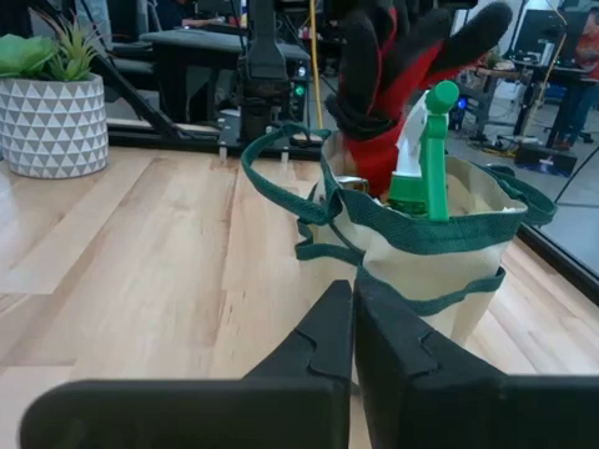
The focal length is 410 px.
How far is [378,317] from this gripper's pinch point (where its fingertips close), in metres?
0.029

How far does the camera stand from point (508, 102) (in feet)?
16.471

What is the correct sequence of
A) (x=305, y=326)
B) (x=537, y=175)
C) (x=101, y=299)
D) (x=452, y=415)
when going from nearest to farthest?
(x=452, y=415) → (x=305, y=326) → (x=101, y=299) → (x=537, y=175)

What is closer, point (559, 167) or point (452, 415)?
point (452, 415)

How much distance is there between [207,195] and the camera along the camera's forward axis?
562 mm

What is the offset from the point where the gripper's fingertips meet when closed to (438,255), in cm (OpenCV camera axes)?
(5.5, -0.4, 9.3)

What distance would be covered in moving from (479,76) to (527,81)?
2.612 ft

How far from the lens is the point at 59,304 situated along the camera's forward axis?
33.7cm

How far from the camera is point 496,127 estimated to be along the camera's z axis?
503.6 centimetres

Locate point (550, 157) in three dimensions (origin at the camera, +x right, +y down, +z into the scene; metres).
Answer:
(2.513, -0.666, 3.915)

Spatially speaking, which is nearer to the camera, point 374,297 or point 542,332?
point 374,297

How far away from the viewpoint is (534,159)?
3985 millimetres

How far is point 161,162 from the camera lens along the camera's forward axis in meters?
0.661

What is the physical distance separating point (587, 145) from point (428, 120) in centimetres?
610.9

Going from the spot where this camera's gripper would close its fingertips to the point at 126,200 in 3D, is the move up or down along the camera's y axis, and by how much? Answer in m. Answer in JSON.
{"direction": "up", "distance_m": 0.050}

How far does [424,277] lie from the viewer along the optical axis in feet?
0.691

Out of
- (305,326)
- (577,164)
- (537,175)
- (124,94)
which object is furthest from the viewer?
(577,164)

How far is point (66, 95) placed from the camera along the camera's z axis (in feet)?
1.701

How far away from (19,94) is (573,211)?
3.589 m

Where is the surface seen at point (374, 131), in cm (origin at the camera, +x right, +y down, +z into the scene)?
(4.9, -6.0, 26.0)

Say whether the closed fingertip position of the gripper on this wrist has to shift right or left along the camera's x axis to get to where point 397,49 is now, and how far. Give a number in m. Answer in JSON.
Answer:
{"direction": "right", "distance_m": 0.046}

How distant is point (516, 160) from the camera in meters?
4.082

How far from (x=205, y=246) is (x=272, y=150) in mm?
334

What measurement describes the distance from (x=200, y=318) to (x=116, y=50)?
45.36 inches

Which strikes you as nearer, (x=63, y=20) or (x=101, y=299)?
(x=101, y=299)

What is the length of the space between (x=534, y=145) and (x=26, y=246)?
15.424 ft

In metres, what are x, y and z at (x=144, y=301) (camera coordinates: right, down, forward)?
(-0.132, 0.066, 0.351)
